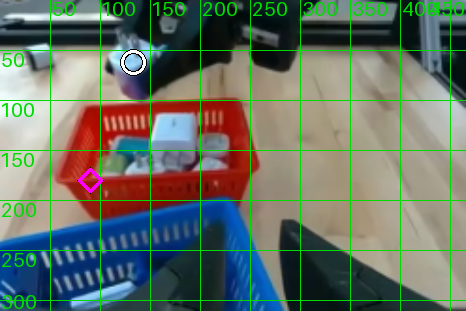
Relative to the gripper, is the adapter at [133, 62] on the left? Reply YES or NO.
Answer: YES
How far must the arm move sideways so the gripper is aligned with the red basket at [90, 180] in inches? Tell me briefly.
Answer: Something like 4.3 inches left.
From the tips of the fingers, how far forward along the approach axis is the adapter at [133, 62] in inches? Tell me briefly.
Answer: I'd say 6.4 inches.
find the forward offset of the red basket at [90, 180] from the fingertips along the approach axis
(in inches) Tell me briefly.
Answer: 5.9 inches more.
